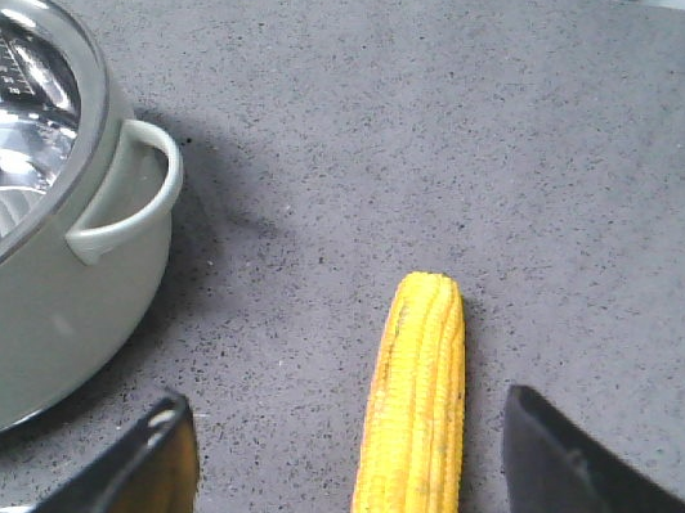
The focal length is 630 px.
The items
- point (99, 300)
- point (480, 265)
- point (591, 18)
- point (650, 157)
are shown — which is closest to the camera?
point (99, 300)

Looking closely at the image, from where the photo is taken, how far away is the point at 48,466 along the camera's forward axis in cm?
34.6

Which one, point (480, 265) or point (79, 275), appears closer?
point (79, 275)

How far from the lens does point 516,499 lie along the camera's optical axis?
0.107m

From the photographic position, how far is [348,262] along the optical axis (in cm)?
41.5

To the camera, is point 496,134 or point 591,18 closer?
point 496,134

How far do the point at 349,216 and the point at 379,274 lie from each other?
51 millimetres

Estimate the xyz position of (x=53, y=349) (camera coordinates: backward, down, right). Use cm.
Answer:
(-30.7, 4.5, -14.0)

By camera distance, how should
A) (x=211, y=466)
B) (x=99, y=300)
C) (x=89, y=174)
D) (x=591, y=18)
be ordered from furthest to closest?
(x=591, y=18), (x=211, y=466), (x=99, y=300), (x=89, y=174)

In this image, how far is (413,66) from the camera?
1.701ft

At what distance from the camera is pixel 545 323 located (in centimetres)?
38.7

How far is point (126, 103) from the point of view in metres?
0.332

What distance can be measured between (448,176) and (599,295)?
131mm

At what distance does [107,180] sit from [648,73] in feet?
1.395

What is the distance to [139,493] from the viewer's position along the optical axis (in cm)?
8.8

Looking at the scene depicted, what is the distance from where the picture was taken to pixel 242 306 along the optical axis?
0.399m

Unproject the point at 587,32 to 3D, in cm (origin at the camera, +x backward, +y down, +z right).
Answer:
(-53.6, -18.8, 20.6)

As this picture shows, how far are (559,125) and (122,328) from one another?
34.2cm

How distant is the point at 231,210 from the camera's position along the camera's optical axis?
1.446ft

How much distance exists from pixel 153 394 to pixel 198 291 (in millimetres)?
71

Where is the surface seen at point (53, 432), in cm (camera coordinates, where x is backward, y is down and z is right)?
(-35.6, 9.9, -16.2)

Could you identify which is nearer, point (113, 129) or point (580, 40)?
point (113, 129)

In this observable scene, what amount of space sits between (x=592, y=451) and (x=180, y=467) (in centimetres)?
6.5
